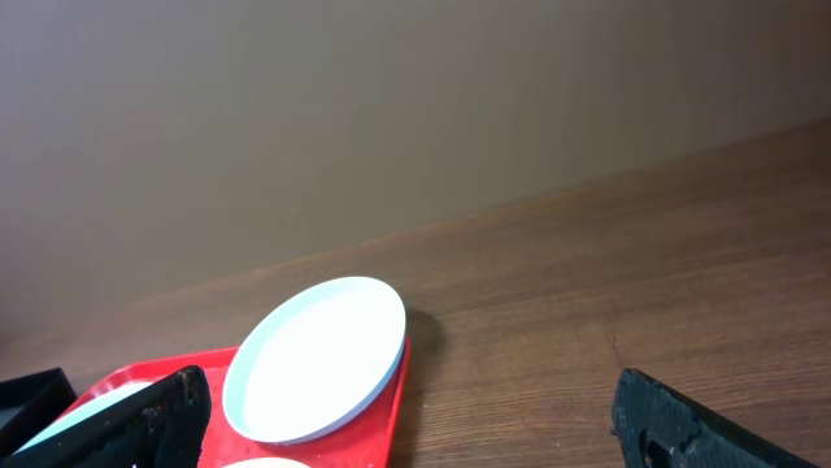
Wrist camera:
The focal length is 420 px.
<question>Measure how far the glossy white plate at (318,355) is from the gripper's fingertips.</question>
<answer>About 13.6 inches straight-line.</answer>
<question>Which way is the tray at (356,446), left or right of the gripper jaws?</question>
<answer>Pretty sure it's left.</answer>
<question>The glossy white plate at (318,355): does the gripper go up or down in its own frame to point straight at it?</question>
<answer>It's down in the gripper's frame.</answer>
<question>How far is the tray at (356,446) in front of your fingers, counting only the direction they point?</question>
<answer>Looks like 5.7 inches.</answer>
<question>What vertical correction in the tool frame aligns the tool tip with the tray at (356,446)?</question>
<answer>Offset is 8.0 inches down.</answer>
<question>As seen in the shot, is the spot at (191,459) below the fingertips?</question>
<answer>Yes.</answer>
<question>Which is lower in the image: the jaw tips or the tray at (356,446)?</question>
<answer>The tray at (356,446) is lower in the image.</answer>
